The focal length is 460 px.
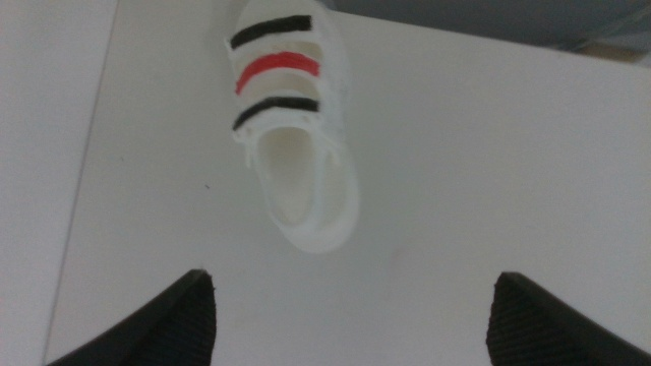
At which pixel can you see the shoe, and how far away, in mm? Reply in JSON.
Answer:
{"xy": [293, 121], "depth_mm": 199}

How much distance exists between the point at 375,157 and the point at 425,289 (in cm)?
7.5

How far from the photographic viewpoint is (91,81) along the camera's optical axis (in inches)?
10.89

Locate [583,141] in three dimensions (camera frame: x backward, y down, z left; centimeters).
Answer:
(-22.7, -2.0, -12.6)

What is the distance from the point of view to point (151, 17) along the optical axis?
28.3 centimetres

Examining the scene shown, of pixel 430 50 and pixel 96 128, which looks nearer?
pixel 430 50

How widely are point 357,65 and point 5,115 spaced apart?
0.596ft

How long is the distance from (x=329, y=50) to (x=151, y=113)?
0.402ft

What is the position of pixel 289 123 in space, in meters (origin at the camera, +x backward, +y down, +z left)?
(-0.200, -0.026, 0.016)

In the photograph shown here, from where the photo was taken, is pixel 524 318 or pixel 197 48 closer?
pixel 524 318

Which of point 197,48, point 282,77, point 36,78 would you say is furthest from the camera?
point 197,48

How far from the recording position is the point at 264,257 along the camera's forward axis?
265 mm

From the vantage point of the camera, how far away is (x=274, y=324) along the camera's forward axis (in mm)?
263

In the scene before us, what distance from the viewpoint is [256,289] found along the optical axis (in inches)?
10.45

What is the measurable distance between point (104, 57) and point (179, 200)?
0.325 feet

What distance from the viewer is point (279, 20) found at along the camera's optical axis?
0.225 metres

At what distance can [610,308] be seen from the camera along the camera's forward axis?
0.222m

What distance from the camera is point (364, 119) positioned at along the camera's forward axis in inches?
9.94
